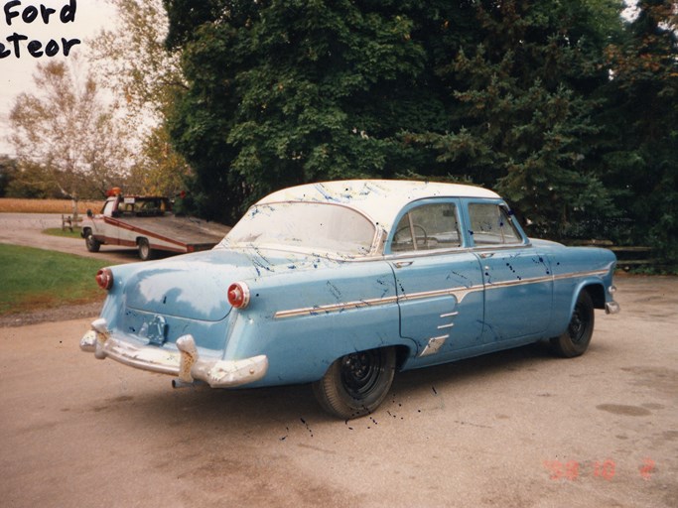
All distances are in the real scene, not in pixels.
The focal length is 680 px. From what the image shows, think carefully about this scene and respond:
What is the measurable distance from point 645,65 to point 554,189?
12.5ft

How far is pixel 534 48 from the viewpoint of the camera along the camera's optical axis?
57.7ft

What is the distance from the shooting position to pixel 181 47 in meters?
22.2

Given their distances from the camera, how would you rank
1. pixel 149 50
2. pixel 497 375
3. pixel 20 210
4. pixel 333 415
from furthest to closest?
1. pixel 20 210
2. pixel 149 50
3. pixel 497 375
4. pixel 333 415

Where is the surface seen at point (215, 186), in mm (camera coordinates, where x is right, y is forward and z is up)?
(-4159, 22906, 2298)

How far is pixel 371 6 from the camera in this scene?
18.3m

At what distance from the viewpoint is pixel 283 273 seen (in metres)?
4.51

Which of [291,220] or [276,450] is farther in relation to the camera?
[291,220]

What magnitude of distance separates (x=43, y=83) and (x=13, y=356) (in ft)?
104

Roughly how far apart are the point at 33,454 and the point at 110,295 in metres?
1.43

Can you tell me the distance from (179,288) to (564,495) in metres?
2.74

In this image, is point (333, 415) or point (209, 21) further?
point (209, 21)

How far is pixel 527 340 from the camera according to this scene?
625cm

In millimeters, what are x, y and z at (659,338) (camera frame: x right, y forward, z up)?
(3784, 8000, -1002)

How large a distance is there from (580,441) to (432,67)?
54.2 ft

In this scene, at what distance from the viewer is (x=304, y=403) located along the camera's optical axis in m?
5.35

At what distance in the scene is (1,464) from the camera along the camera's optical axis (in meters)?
4.04

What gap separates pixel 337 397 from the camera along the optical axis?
4.77 m

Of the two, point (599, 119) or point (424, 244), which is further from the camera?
point (599, 119)

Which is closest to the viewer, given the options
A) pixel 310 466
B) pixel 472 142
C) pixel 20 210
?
pixel 310 466

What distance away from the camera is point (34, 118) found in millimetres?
34500

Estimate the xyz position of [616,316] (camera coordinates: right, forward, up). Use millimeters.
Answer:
(4001, 9758, -893)

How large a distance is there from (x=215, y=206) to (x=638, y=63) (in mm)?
13573
